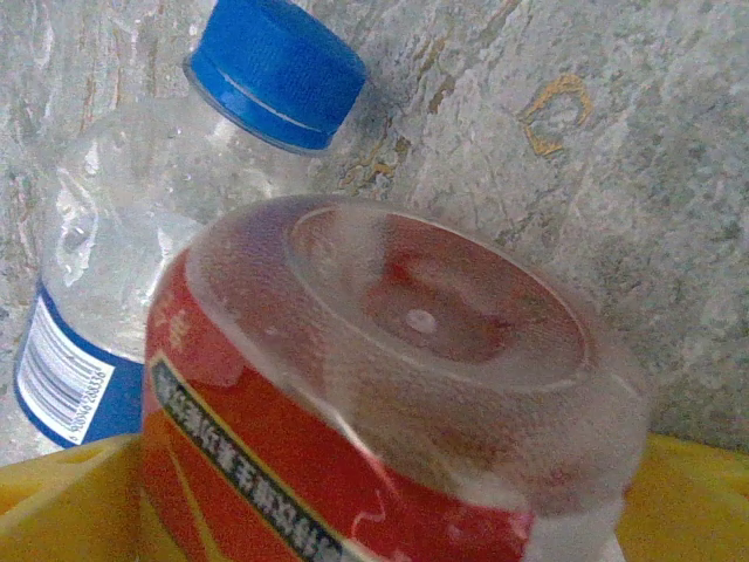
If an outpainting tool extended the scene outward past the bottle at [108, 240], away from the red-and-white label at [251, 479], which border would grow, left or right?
Left.

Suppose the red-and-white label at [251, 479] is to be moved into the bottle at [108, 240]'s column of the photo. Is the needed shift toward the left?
Yes.

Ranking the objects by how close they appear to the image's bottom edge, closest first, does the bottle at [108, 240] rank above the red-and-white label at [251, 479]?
No.

